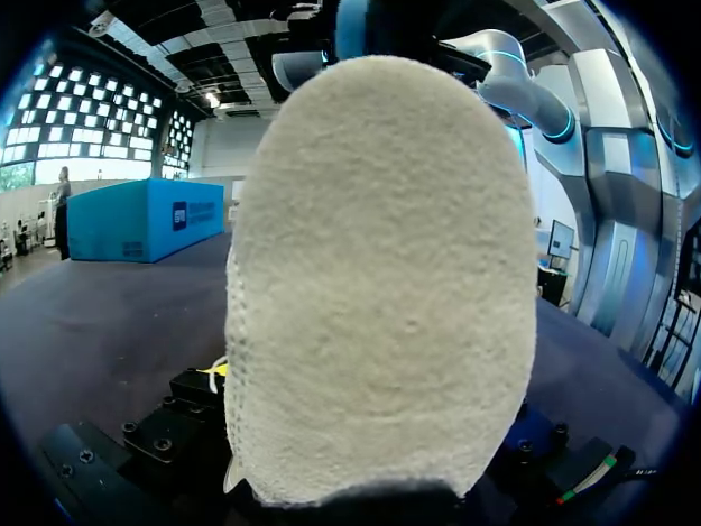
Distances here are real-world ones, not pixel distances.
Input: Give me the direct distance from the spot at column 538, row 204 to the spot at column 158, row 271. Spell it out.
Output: Three hundred fifty-six centimetres
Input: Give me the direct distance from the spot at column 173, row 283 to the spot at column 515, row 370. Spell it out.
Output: Thirty-two centimetres
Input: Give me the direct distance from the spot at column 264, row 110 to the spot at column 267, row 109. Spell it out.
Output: Twelve centimetres
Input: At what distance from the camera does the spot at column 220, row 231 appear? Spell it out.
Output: Sixty centimetres
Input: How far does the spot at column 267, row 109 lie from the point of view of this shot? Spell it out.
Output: Five hundred fifty centimetres
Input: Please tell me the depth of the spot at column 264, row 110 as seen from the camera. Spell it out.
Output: Five hundred fifty-three centimetres
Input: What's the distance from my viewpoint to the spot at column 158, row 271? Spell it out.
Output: Twenty-six centimetres
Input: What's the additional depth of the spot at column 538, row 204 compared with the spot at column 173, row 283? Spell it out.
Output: Two hundred eleven centimetres
